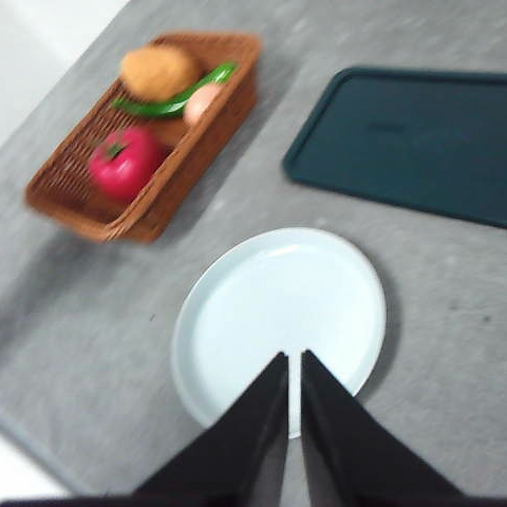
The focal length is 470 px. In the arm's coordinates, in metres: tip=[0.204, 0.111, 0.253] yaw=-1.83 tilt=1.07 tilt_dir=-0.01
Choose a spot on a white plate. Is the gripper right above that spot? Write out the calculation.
White plate: pixel (279, 323)
Spot straight below the gripper: below the image
Gap right in the image ≈ -0.107 m
Gap up in the image ≈ 0.145 m
Image right, in the arm's axes = (cos(yaw), sin(yaw)) = (cos(-1.83), sin(-1.83)) = (-0.256, -0.967)
Image up, in the arm's axes = (-sin(yaw), cos(yaw)) = (0.967, -0.256)
Move = gap right · image right + gap up · image up = -0.107 · (-0.256, -0.967) + 0.145 · (0.967, -0.256) = (0.168, 0.066) m
Target = tip + move = (0.204, 0.111) + (0.168, 0.066) = (0.372, 0.177) m
Length of the move = √(0.168² + 0.066²) = 0.180 m
Lined up (within 0.02 m)? 0.180 ≥ 0.02, so no
